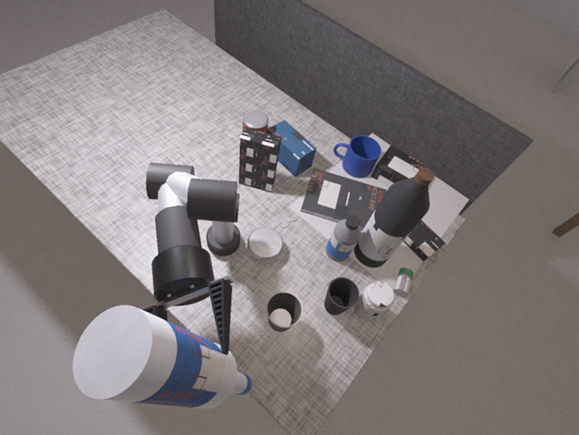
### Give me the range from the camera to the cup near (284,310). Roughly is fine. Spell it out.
eighty-one centimetres

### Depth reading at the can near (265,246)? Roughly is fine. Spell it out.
eighty-five centimetres

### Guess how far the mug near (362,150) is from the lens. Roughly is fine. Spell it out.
one hundred seven centimetres

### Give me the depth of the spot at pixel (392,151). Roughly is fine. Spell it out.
one hundred five centimetres

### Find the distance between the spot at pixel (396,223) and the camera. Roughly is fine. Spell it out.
seventy-three centimetres

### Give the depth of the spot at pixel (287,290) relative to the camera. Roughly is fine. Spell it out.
eighty-four centimetres

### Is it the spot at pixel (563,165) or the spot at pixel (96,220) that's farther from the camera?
the spot at pixel (563,165)

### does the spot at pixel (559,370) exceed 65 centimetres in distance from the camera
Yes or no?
yes

